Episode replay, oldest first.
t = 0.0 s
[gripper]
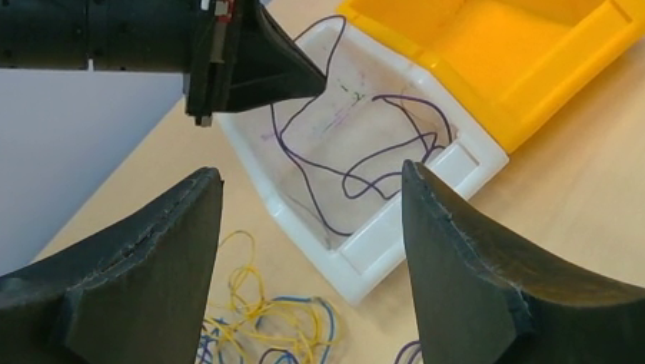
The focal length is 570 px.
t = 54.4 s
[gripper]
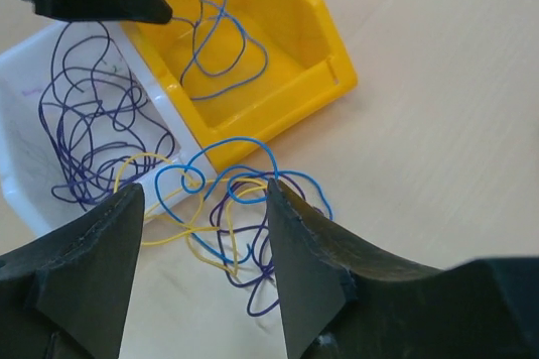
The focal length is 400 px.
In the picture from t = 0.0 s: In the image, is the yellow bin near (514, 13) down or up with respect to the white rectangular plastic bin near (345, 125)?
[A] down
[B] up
B

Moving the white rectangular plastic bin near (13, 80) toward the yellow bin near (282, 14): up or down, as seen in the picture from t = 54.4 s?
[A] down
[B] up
B

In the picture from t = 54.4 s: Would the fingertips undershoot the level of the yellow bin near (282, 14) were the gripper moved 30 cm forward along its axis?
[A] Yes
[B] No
B

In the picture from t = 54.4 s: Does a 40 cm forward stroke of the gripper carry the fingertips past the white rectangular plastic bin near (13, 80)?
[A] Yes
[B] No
A

